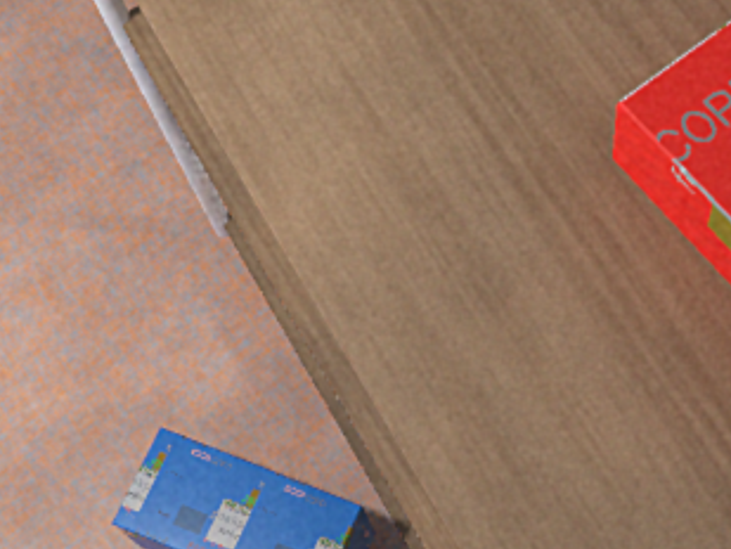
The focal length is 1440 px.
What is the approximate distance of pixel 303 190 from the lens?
0.41 meters

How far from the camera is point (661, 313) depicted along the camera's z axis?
1.259ft

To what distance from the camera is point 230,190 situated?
0.69 meters

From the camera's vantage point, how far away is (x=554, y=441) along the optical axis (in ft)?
1.23

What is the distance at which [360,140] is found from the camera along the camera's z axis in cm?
41.5

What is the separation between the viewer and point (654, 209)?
39.6 cm

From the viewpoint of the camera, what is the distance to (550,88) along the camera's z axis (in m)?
0.41

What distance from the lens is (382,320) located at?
1.289ft

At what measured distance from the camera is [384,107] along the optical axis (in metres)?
0.42
